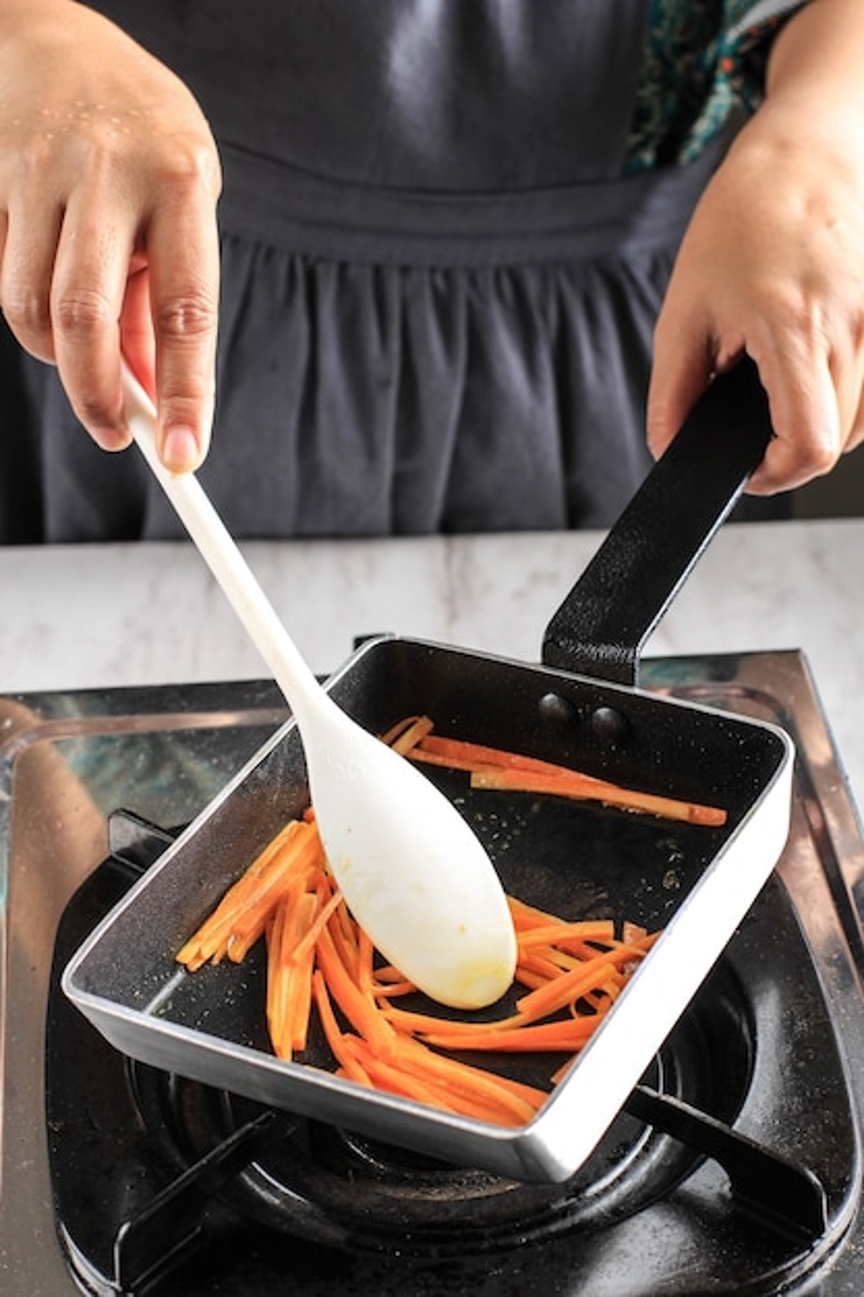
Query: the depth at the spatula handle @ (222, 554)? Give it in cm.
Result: 68.7
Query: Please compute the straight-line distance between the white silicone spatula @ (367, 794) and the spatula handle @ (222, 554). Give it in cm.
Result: 7.8
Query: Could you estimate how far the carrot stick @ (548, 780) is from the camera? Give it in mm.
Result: 750
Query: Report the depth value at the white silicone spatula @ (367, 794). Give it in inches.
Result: 27.2
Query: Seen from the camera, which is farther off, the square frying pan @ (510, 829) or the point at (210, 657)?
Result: point at (210, 657)
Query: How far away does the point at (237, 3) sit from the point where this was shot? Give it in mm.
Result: 946
